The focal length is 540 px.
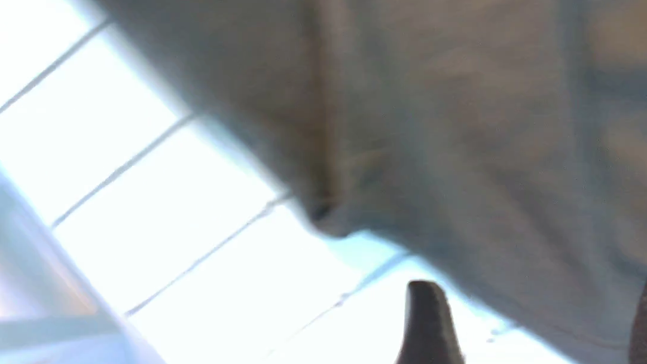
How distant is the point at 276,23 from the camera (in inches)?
8.53

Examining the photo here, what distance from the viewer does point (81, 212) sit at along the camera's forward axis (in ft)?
0.76

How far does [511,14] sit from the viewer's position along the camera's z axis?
0.687 feet

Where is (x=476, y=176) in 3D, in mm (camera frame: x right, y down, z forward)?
(62, -2, 216)

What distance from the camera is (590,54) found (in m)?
0.21

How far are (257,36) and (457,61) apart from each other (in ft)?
0.26

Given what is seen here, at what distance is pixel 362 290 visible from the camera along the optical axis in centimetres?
22.6

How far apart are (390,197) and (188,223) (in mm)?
85

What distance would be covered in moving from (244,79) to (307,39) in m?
0.03

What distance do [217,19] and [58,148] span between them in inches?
3.37

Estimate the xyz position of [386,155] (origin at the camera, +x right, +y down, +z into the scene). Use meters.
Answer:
(0.025, -0.011, 0.217)

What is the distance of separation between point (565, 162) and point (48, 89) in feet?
0.69

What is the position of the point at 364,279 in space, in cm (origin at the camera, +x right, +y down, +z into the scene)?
(1.7, 4.1, 22.5)

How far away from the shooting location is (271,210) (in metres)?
0.23

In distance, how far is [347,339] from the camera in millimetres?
229

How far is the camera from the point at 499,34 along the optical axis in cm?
21.0

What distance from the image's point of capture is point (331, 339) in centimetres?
22.9

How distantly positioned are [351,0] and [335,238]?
9.6 centimetres
